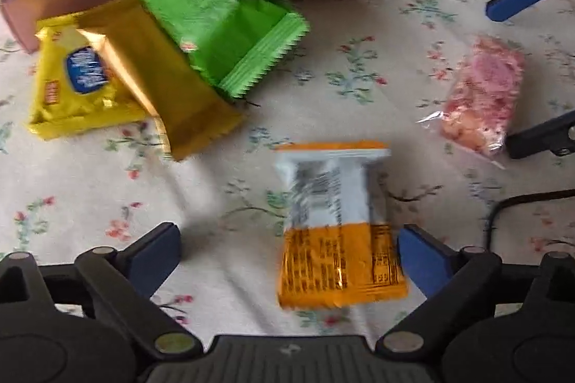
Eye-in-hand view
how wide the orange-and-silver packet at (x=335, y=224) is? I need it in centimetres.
4.2 cm.
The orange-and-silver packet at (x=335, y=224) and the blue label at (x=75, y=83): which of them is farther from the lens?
The blue label.
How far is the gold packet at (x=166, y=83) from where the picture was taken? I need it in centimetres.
17.1 cm.
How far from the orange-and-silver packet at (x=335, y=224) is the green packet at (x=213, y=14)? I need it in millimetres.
102 mm.
